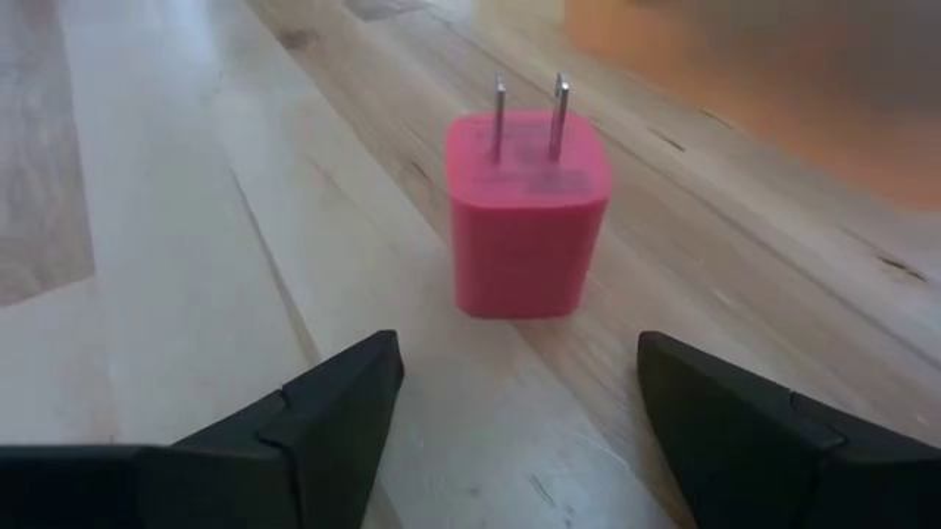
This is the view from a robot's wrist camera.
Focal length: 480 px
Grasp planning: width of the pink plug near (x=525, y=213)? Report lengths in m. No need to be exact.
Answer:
Just about 0.03m.
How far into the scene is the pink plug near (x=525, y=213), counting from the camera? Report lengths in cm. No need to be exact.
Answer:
About 9cm.
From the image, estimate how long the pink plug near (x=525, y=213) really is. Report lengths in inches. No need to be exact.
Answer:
around 2in
